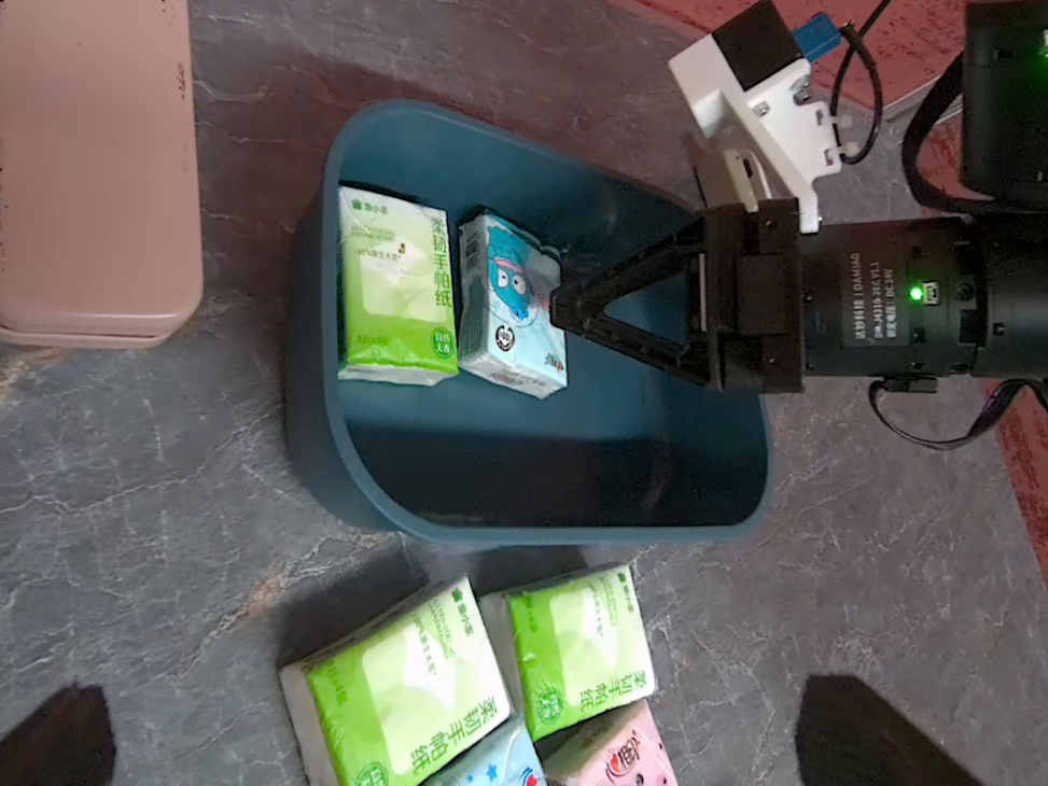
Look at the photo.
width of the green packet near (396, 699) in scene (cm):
5
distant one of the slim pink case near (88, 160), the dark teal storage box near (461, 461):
dark teal storage box
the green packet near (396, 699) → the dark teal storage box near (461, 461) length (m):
0.10
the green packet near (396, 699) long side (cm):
8
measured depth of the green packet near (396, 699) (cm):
25
